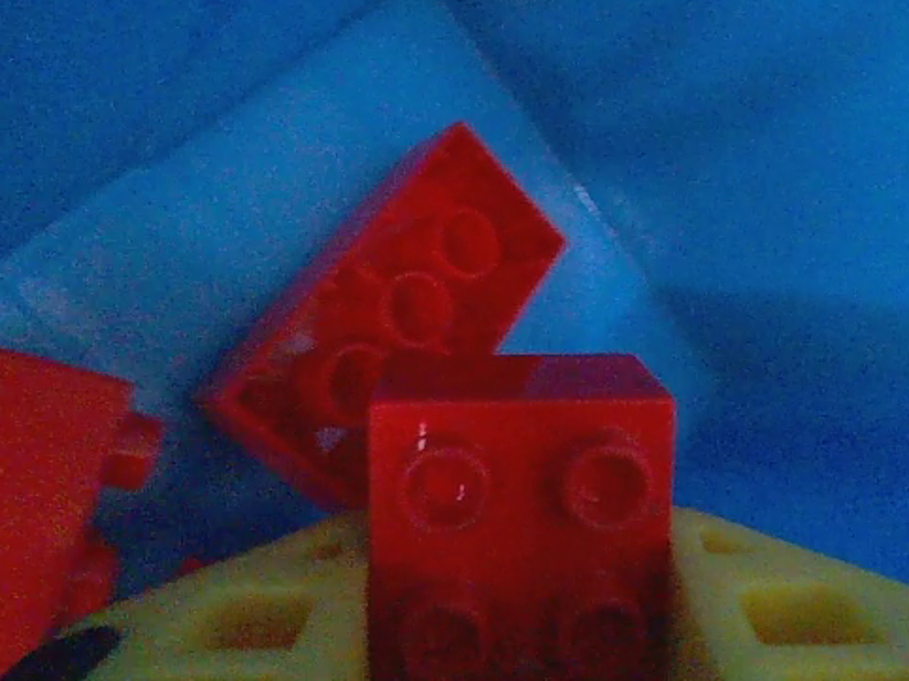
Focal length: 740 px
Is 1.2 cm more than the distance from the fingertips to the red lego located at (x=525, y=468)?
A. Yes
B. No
B

